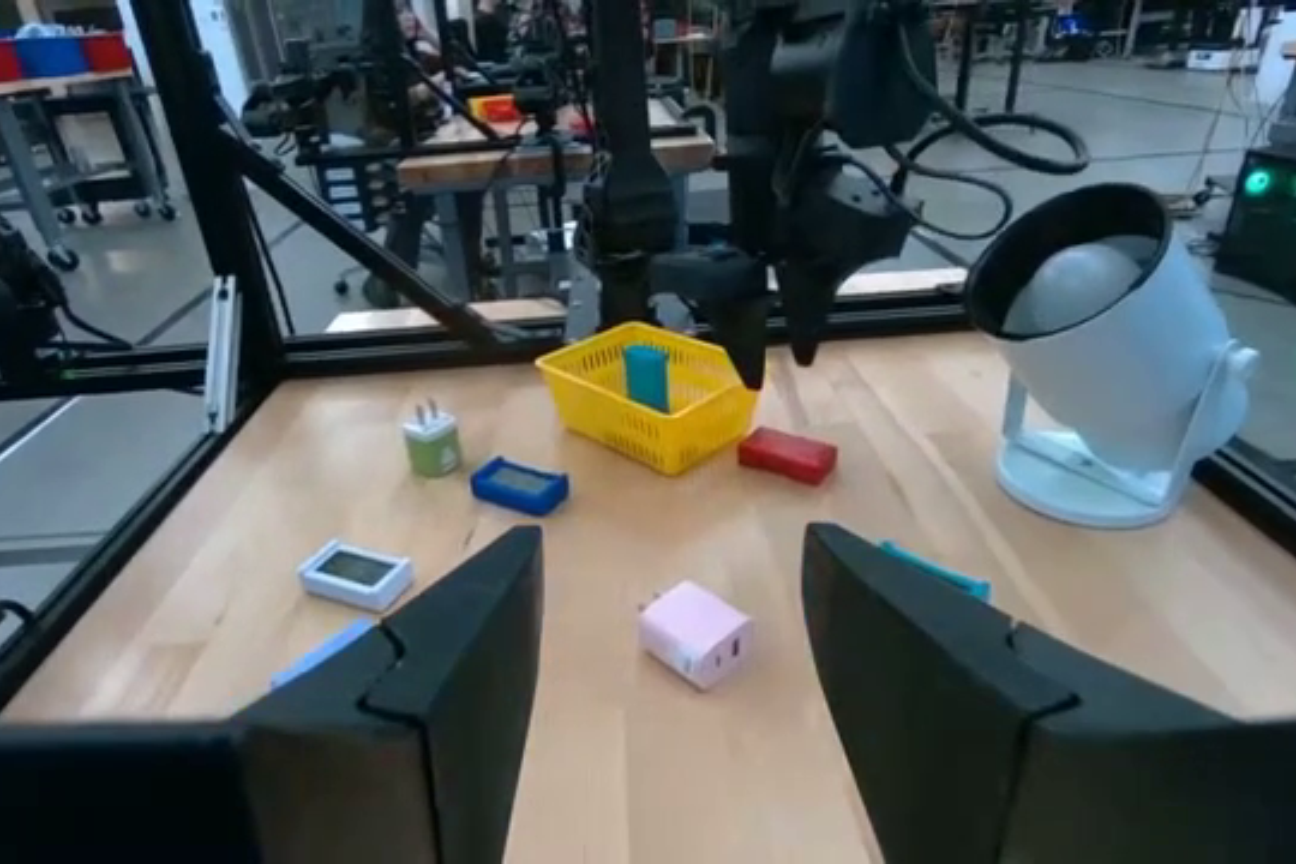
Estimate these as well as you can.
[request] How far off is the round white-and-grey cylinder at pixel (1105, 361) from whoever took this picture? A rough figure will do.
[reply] 16 in
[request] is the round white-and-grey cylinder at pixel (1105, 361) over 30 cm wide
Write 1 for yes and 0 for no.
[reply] 0
